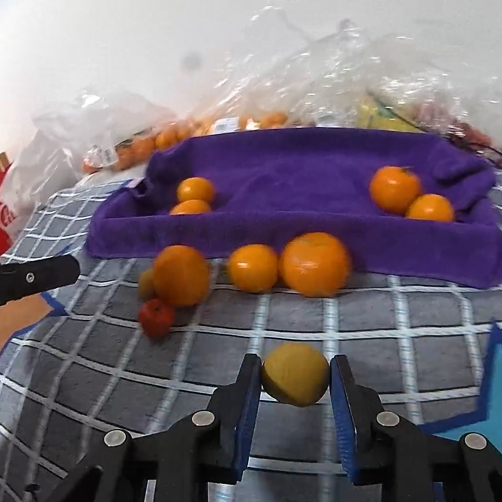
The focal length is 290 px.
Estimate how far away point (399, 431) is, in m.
0.069
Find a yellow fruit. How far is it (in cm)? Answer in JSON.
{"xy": [296, 372], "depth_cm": 10.7}
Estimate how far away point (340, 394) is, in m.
0.093
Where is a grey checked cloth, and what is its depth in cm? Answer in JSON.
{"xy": [413, 346], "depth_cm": 15.4}
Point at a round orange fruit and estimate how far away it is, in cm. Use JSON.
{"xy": [314, 264], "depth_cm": 17.0}
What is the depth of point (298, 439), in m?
0.122
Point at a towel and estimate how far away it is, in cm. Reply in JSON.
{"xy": [283, 184], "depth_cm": 28.8}
